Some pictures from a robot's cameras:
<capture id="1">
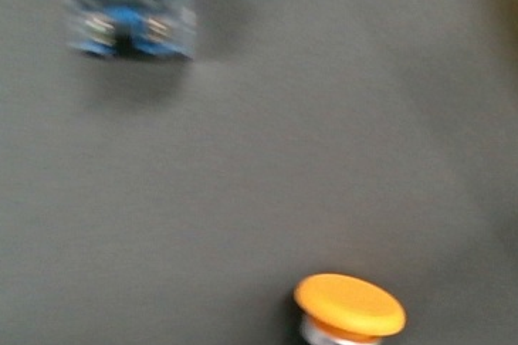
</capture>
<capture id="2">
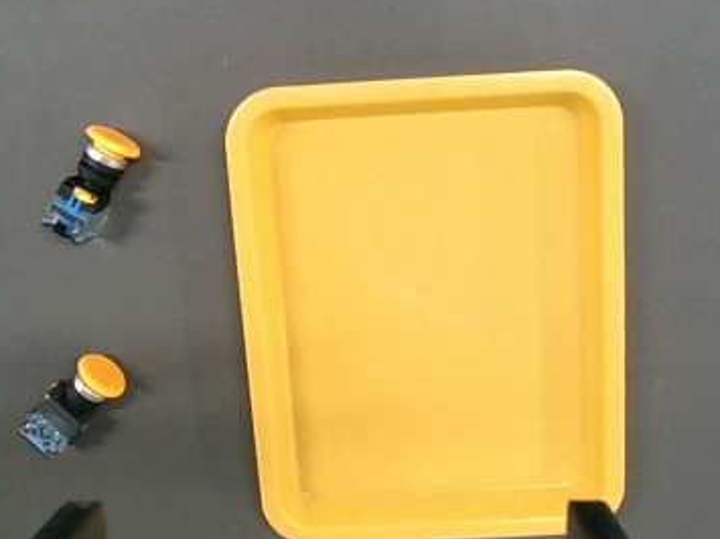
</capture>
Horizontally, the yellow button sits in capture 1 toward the right.
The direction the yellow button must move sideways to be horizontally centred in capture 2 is right.
